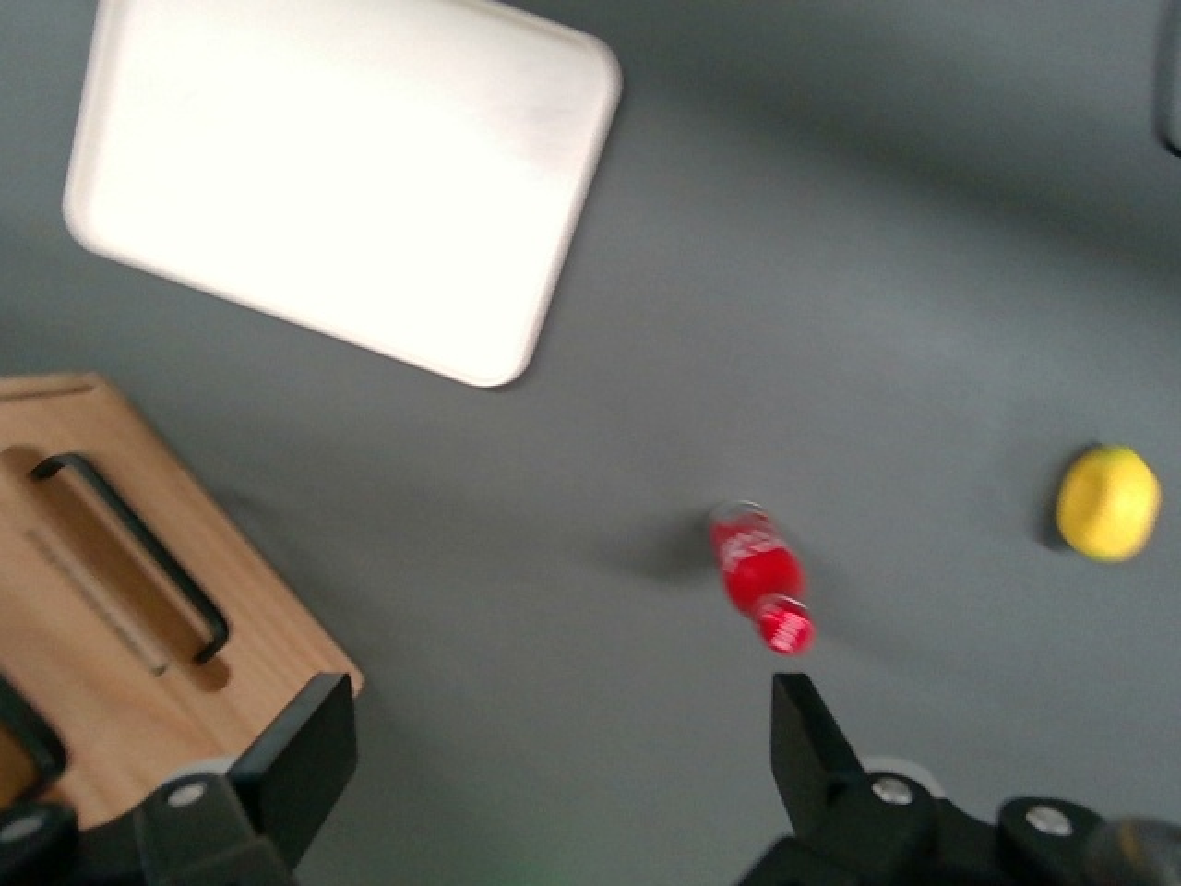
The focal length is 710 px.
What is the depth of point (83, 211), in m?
0.560
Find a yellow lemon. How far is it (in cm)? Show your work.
Position in the image: (1109, 497)
Opposite edges: (1094, 559), (1122, 448)
Apparent span = √((1122 - 1094)² + (559 - 448)²) = 114 px
True span ≈ 8.5 cm
Distance from the camera = focal length · true span / apparent span = 710 · 8.5 / 114 = 52.9 cm
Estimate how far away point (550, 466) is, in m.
0.579
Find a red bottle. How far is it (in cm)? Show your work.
Position in the image: (761, 567)
Opposite edges: (728, 590), (800, 566)
Apparent span = √((800 - 728)² + (590 - 566)²) = 76 px
True span ≈ 4.9 cm
Distance from the camera = focal length · true span / apparent span = 710 · 4.9 / 76 = 45.8 cm
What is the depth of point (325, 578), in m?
0.608
